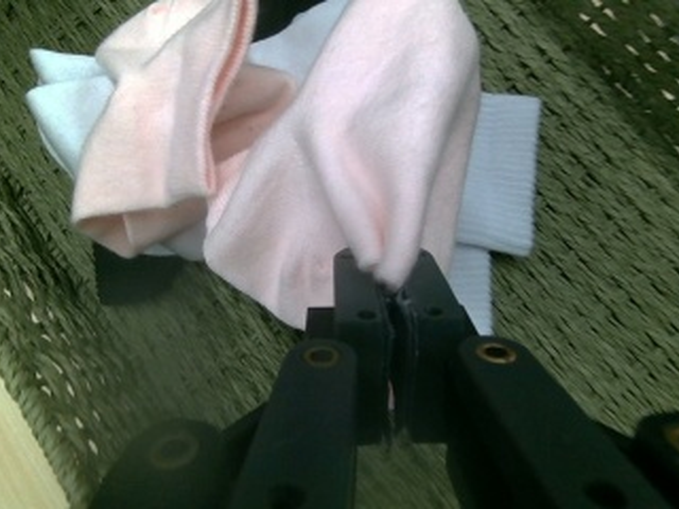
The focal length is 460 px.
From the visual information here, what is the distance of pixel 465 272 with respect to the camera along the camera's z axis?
0.614ft

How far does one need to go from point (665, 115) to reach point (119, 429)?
0.820ft

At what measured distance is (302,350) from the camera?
0.073 metres

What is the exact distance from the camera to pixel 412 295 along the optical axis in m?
0.087

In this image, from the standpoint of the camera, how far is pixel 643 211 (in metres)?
0.194

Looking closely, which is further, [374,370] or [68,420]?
[68,420]

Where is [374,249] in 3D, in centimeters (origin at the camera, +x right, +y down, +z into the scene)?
(0.8, -0.1, 9.9)

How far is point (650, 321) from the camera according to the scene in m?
0.189

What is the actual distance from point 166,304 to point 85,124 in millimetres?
81

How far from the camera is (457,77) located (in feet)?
0.337

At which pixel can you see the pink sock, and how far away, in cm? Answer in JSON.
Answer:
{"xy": [357, 160], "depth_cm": 10.5}

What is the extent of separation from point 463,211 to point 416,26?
93 millimetres

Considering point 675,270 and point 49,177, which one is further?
point 49,177

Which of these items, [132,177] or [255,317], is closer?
[132,177]

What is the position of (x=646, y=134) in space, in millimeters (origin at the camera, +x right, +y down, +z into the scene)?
(132, -52, 198)

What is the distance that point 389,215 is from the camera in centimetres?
9.8

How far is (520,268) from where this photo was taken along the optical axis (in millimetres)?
196

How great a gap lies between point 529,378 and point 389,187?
49 millimetres
